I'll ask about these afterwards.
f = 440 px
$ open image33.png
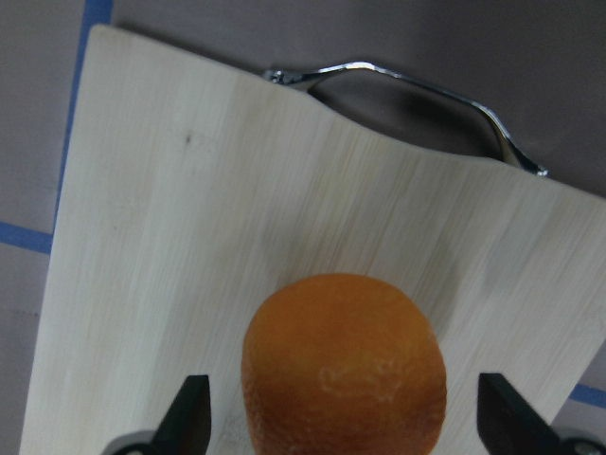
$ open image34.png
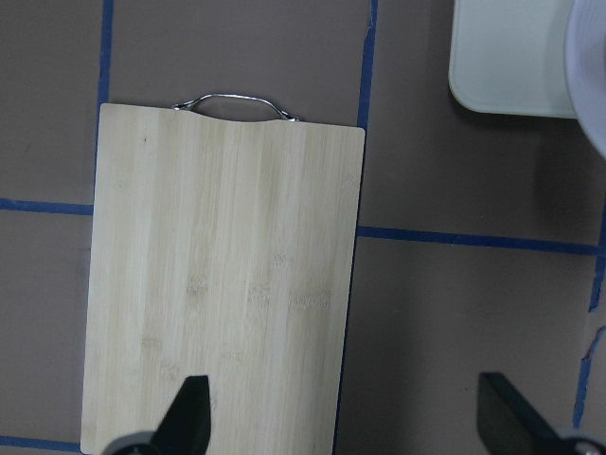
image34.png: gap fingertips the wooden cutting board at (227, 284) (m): 0.260
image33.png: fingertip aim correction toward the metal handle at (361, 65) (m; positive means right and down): [0.007, -0.116]
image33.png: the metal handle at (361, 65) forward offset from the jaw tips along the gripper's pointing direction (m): 0.007
